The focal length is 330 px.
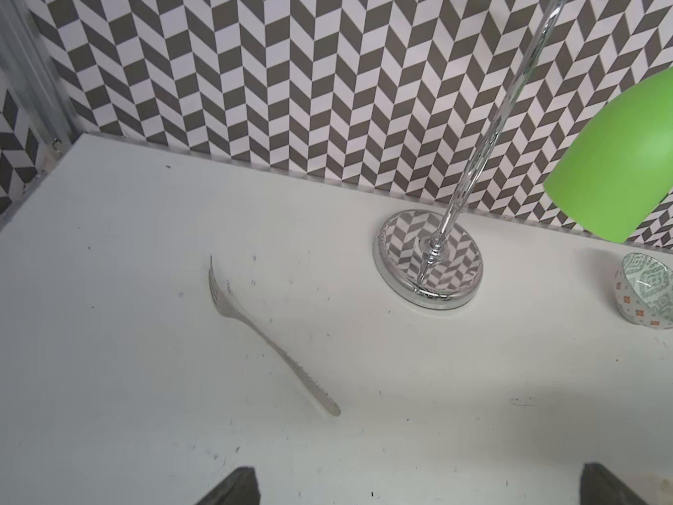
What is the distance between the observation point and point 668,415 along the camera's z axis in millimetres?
325

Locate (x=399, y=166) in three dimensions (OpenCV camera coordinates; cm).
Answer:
(9.2, -10.9, 46.0)

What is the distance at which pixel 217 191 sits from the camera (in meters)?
0.442

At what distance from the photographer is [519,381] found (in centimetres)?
33.0

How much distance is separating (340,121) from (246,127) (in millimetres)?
114

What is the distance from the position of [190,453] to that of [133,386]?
2.76 inches

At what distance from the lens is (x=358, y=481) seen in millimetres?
259

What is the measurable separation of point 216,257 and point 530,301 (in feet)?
1.265

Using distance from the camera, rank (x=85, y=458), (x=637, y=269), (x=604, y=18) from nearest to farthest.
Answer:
(x=85, y=458)
(x=604, y=18)
(x=637, y=269)

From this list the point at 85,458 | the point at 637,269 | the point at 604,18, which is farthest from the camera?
the point at 637,269

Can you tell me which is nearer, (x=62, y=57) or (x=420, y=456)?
(x=420, y=456)

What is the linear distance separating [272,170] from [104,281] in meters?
0.222

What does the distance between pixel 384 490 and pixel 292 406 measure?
0.101 metres

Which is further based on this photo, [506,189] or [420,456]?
[506,189]

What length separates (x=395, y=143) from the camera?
17.27 inches

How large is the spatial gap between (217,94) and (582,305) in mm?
530

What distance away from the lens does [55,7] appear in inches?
15.63

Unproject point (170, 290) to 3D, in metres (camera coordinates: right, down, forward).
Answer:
(-0.152, 0.036, 0.350)

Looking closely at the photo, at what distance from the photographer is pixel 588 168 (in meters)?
0.213

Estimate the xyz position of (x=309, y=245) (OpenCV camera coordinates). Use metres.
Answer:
(-0.026, -0.006, 0.407)

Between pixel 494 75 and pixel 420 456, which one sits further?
pixel 494 75

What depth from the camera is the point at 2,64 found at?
0.423 meters

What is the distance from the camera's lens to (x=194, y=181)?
0.449 meters
